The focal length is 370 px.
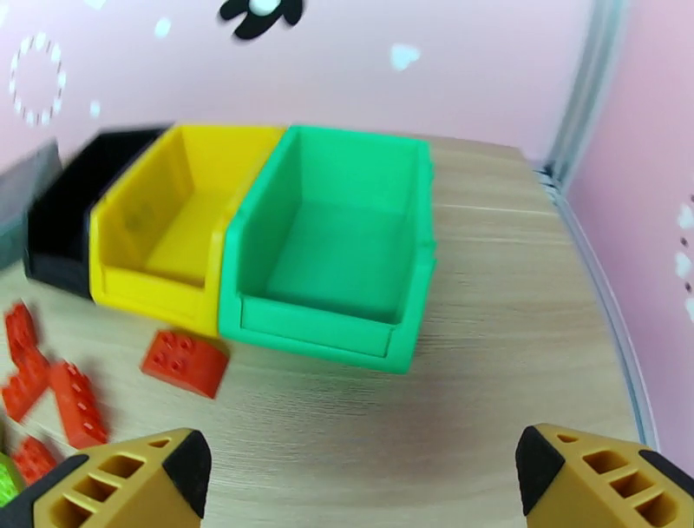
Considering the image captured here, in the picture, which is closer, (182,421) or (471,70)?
(182,421)

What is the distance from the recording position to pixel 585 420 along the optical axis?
213 millimetres

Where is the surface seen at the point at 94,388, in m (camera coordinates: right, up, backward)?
(-0.200, -0.087, -0.208)

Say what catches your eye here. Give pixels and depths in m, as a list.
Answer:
- yellow bin (170, 225): 0.314 m
- green bin (335, 252): 0.305 m
- red brick (185, 361): 0.215 m

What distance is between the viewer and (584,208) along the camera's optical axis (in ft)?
1.368

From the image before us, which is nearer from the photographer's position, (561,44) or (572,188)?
(561,44)

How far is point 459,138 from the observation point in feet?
1.495

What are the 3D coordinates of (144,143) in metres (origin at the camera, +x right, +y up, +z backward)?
(-0.221, 0.134, -0.311)

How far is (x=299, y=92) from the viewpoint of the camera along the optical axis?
1.346 feet

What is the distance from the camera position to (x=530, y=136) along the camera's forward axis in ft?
1.458

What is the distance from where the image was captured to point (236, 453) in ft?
0.642

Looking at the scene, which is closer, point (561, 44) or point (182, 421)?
point (182, 421)

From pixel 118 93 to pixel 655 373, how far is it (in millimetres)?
751

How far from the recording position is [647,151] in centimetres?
28.1

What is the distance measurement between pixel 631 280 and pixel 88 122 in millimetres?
772

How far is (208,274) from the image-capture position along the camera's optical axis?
8.27 inches

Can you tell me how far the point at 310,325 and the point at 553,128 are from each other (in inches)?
17.44

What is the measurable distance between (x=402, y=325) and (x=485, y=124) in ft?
1.168
